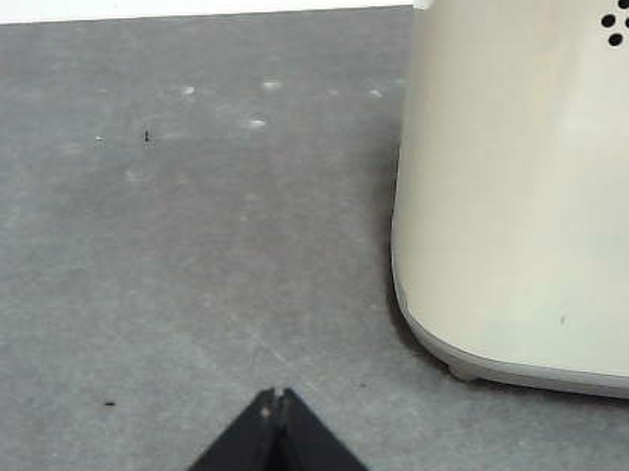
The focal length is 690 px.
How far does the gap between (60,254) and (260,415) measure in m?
0.268

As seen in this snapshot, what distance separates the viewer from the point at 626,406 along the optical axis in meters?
0.267

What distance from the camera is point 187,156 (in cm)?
44.5

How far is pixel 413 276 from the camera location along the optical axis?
269 mm

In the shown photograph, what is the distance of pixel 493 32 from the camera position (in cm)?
20.0

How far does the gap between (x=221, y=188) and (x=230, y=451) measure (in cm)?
31.8

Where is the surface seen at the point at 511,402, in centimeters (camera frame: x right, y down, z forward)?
(7.5, 6.4, 26.8)

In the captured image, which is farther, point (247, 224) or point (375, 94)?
point (375, 94)

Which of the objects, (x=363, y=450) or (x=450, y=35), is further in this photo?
(x=363, y=450)

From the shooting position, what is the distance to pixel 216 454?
0.100 metres

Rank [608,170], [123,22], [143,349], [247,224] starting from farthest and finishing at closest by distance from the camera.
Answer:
[123,22]
[247,224]
[143,349]
[608,170]

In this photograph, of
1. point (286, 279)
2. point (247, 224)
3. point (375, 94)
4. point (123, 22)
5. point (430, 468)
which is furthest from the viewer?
point (123, 22)

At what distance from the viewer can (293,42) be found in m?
0.633

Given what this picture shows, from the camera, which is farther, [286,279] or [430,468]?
[286,279]

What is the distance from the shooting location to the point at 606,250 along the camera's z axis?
220mm

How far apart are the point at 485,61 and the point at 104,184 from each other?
27.5 centimetres

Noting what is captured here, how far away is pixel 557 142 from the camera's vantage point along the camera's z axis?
0.205 meters

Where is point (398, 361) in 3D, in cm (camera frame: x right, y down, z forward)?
(3.5, 5.2, 28.8)

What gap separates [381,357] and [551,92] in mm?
133

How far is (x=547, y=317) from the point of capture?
23.9 cm

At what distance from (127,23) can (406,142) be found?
49.8 cm

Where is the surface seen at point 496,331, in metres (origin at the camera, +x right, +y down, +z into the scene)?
(0.064, 0.034, 0.249)

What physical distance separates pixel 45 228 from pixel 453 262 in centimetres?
23.5
